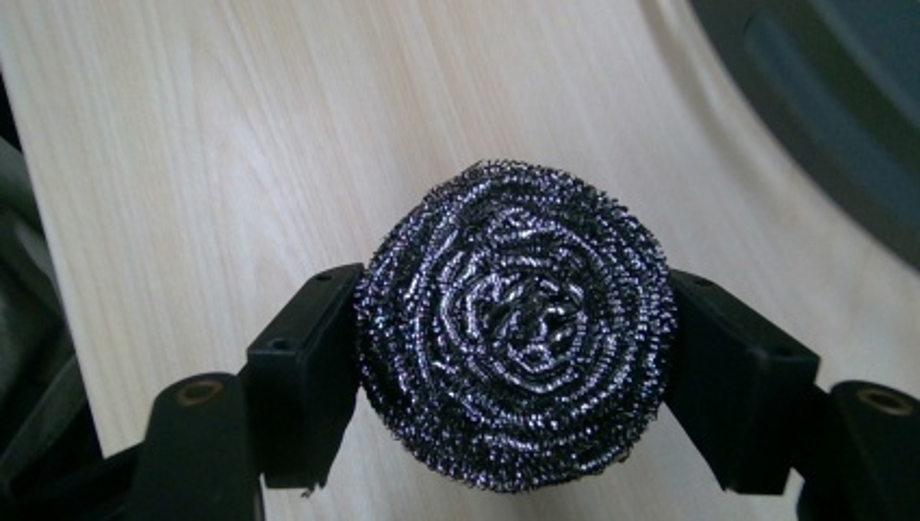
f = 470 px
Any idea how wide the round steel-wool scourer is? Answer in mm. 48 millimetres
